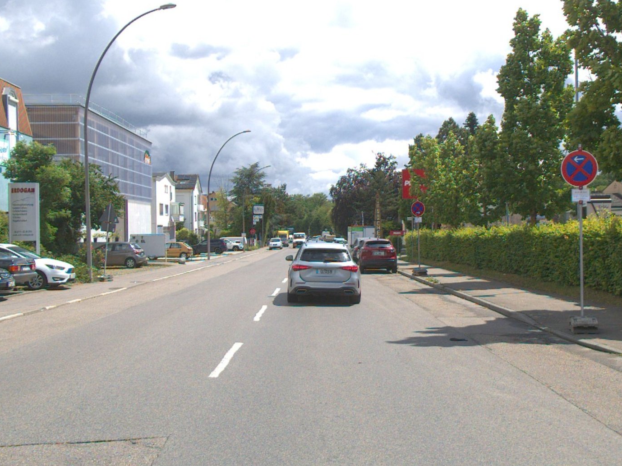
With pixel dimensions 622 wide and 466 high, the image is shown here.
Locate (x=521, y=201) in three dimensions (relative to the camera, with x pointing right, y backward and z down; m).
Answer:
(6.80, -23.27, -0.98)

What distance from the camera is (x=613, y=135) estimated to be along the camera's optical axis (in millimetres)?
14427

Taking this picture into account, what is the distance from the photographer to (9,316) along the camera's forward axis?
16.5m

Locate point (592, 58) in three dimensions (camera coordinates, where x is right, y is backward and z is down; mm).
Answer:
(5607, -14328, -3303)

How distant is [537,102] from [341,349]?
17.2 metres

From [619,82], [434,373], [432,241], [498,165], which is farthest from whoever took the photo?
[432,241]

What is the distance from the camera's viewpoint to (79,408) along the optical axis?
22.3 feet

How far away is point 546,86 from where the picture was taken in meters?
23.4

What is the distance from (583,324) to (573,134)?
5.06 metres

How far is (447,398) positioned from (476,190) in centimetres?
2357

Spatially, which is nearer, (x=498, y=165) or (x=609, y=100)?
(x=609, y=100)

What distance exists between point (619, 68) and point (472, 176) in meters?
15.1

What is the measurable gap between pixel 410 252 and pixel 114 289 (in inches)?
1166

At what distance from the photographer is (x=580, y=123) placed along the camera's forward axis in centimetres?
1474

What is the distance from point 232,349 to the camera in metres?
10.4

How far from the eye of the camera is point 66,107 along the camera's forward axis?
58.6 metres

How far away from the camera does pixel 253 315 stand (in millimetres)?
14748

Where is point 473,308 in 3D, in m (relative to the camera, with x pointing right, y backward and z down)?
(3.75, -16.68, 1.66)

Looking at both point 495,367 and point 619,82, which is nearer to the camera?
point 495,367

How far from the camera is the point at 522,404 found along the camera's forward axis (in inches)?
270

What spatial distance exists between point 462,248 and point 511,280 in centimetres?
997

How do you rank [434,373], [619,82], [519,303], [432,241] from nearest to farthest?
[434,373] → [619,82] → [519,303] → [432,241]
